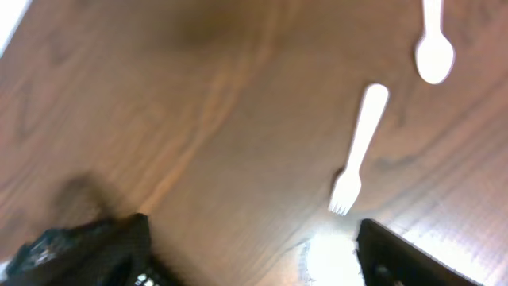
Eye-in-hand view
<question>how far do the fingers have to go forward to get to the white plastic spoon near x=434, y=48
In centimetres, please.</question>
<answer>Approx. 22.9 cm.</answer>
<question>Is the white plastic spoon near x=434, y=48 leftward or rightward of the gripper?</question>
<answer>right</answer>
<question>What about the white fork near x=348, y=182, within 10 cm of the jaw tips?</question>
<answer>no</answer>
